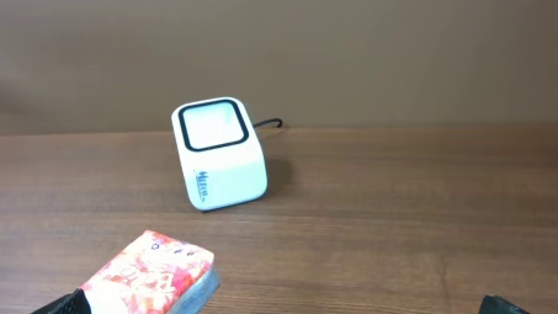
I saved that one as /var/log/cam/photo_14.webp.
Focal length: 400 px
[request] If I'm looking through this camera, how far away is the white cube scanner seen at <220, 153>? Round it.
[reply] 43 centimeters
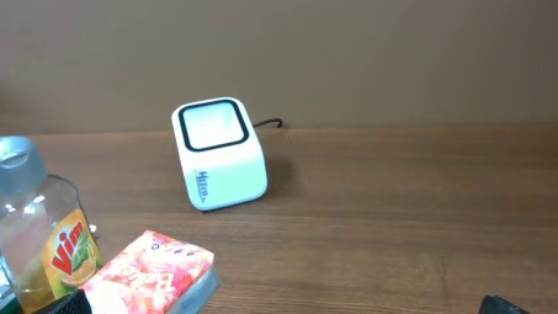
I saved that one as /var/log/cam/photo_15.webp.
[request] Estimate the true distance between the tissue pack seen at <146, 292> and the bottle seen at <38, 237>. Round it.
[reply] 10 centimeters
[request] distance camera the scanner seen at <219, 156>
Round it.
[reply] 43 centimeters
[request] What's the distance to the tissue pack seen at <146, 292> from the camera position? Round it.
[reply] 19 centimeters
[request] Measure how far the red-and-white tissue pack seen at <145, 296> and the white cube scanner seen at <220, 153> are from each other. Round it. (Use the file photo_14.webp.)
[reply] 26 centimeters
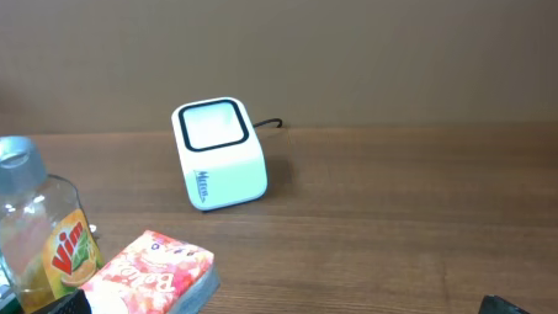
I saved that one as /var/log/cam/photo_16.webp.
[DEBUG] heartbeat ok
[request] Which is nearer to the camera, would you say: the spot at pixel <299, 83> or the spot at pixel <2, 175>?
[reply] the spot at pixel <2, 175>
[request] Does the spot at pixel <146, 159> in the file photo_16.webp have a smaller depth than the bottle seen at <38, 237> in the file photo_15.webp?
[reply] no
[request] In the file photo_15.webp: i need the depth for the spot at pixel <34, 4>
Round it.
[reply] 60 centimeters
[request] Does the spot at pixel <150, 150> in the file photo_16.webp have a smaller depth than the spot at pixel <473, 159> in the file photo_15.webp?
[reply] no
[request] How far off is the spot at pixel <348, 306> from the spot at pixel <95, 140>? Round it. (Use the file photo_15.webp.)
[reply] 52 centimeters
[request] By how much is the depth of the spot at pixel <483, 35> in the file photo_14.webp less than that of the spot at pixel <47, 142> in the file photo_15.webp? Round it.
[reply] 15 centimeters
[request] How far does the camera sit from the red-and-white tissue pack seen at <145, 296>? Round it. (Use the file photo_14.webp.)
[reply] 18 centimeters
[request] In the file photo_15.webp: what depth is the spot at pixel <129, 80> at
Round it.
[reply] 64 centimeters
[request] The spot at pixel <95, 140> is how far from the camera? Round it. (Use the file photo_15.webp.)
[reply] 66 centimeters
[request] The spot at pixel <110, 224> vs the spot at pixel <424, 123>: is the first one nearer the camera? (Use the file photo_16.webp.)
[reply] yes
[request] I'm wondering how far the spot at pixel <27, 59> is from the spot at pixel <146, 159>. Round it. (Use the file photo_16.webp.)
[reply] 27 centimeters
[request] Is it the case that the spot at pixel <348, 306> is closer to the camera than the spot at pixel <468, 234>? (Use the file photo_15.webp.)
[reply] yes
